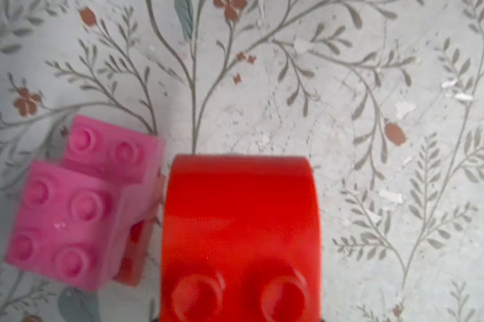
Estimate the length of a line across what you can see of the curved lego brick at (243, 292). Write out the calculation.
Physical span ~ 3.1 cm
Edges: (161, 291), (319, 293)
Span in pixels = sqrt((319 - 161)**2 + (293 - 291)**2) = 158 px
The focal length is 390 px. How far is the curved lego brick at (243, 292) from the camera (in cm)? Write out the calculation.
Distance from the camera = focal length * physical span / span in pixels = 390 * 3.1 / 158 = 7.7 cm
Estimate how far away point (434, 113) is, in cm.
17.4
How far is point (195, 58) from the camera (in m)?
0.182
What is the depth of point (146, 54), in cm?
18.4
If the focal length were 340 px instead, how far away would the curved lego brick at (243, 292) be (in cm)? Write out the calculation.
Distance from the camera = focal length * physical span / span in pixels = 340 * 3.1 / 158 = 6.7 cm
